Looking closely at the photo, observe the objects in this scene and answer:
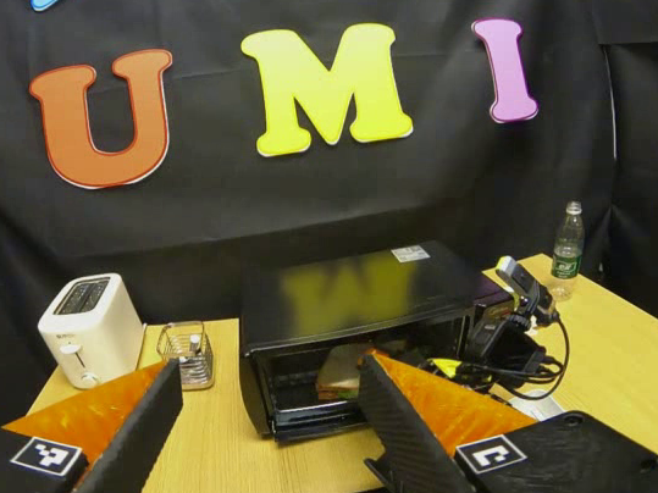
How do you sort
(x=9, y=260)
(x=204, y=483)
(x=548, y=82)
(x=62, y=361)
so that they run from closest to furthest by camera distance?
(x=204, y=483)
(x=62, y=361)
(x=9, y=260)
(x=548, y=82)

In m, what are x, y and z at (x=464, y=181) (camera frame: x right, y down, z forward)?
(0.296, -0.151, 0.796)

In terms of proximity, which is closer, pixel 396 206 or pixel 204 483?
pixel 204 483

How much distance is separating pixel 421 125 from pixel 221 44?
0.436 meters

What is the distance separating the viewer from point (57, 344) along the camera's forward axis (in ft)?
1.431

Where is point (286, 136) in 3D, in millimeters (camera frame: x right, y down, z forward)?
(-76, -231, 688)

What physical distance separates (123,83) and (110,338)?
50.9 cm

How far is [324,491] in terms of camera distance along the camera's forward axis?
0.360 meters

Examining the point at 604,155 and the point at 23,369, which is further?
the point at 604,155

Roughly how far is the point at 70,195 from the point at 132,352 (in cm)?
35.4

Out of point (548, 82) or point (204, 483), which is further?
point (548, 82)

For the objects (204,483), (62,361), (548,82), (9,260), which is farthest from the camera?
(548,82)

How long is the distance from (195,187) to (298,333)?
0.416 meters

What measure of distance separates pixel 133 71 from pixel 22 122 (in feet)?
0.840

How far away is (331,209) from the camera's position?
74.7 cm

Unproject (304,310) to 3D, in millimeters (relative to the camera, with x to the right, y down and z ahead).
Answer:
(-26, 83, 436)

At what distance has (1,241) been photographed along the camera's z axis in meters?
0.608

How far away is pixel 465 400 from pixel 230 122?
26.09 inches

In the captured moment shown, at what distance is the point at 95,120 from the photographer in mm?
586

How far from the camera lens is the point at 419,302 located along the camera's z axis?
16.83 inches

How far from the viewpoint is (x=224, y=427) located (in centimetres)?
45.6

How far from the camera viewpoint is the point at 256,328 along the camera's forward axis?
15.94 inches

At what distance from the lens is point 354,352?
48.6 cm
